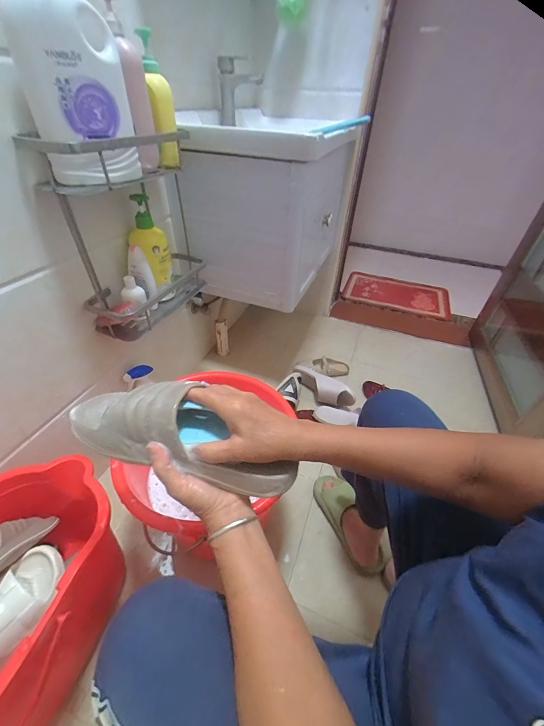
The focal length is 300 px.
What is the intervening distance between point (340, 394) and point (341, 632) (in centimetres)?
63.8

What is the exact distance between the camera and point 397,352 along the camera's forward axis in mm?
1385

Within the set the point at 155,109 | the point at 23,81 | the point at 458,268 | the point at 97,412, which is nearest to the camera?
the point at 97,412

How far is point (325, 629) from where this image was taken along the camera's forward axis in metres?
0.647

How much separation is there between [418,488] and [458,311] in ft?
8.342

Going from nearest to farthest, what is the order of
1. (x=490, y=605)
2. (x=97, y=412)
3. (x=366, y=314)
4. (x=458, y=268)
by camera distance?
(x=490, y=605) < (x=97, y=412) < (x=366, y=314) < (x=458, y=268)

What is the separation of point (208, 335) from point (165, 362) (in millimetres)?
201

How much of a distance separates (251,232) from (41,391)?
0.632 m

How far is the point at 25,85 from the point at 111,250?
31.1cm

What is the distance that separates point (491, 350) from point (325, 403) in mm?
861

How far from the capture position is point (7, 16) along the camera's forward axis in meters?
0.396

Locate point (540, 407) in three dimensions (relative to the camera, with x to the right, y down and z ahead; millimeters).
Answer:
(791, 131, 875)

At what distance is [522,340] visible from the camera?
1.339 m

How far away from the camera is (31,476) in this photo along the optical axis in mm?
587

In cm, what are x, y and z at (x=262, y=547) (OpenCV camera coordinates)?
(-1.0, 19.0, 30.6)

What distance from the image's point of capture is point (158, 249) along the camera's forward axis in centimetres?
72.8

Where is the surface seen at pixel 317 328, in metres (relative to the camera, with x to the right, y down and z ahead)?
(0.215, -0.164, 1.411)

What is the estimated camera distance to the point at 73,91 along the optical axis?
0.460 m

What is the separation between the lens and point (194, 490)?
318mm

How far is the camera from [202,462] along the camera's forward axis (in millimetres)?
321

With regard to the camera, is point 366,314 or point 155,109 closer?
point 155,109

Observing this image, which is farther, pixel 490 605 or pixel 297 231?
pixel 297 231

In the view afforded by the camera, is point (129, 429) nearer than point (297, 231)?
Yes
